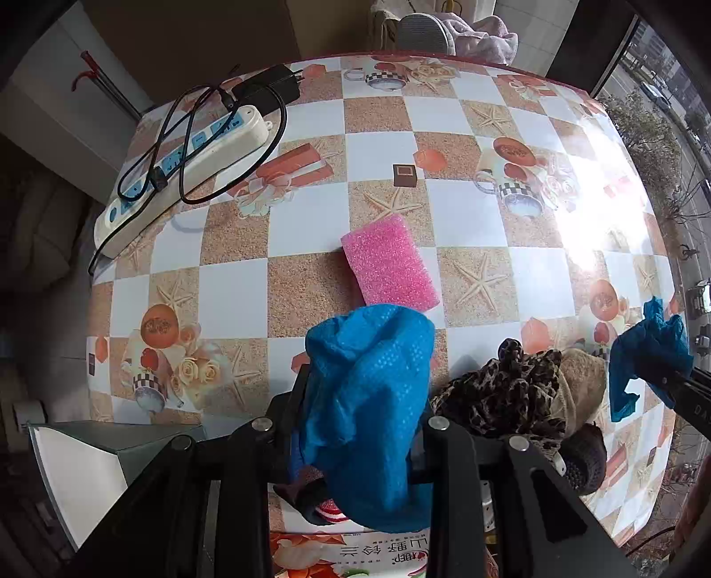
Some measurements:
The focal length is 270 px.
does the camera sit more than 3 cm from the blue shoe cover near (369, 391)
Yes or no? Yes
Who's farther from the camera here, the table near (231, 289) or the surface at (349, 345)? The table near (231, 289)
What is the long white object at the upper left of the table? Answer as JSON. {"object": "power strip"}
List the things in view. Table, power strip, black cables, pink sponge, blue crumpled items, leopard-print fabric, gripper
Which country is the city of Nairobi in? Nairobi is in Kenya.
Can you estimate how far the blue shoe cover near (369, 391) is from the table near (231, 289) in centimetres? No need to be exact. 18 cm
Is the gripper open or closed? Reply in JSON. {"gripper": "open"}
